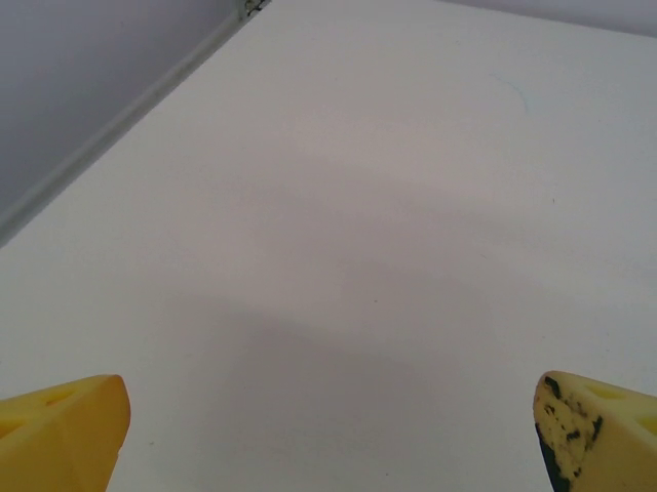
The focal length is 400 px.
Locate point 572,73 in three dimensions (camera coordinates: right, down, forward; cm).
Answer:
(20.3, -14.2, 32.7)

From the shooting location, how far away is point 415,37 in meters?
0.363

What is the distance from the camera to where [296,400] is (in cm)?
17.5

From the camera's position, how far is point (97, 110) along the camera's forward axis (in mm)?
329

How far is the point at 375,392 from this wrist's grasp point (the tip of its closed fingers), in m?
0.091

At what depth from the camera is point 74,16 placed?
0.925 ft

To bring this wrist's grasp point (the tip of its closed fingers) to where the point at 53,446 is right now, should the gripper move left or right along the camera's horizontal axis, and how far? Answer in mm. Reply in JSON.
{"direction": "left", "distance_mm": 51}

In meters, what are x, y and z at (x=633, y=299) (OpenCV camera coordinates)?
(0.157, 0.027, 0.202)

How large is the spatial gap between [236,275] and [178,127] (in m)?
0.139

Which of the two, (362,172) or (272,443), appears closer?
(272,443)

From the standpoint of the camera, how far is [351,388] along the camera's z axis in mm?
178

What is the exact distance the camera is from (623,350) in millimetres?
187

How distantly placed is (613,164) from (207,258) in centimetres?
26.4

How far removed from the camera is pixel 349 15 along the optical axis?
0.390 metres

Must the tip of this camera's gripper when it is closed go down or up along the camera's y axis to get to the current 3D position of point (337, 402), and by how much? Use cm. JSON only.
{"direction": "down", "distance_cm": 3.4}

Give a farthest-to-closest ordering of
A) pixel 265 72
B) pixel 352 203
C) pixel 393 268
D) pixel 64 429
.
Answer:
pixel 265 72, pixel 352 203, pixel 393 268, pixel 64 429

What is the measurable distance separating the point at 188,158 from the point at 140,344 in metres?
0.132

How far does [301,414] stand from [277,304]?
0.055m

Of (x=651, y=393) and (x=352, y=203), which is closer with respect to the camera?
(x=651, y=393)

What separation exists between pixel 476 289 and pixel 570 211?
0.086 m

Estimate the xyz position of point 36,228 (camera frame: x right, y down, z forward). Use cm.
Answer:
(-17.0, -1.1, 23.5)

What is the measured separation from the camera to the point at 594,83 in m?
0.318

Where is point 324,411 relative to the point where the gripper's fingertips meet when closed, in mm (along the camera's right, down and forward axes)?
(-2, 37, 79)

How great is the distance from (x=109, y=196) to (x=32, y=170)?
0.292 ft

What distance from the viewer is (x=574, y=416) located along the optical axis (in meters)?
0.081

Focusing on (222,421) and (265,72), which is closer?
(222,421)

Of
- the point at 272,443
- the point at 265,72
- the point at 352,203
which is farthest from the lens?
the point at 265,72
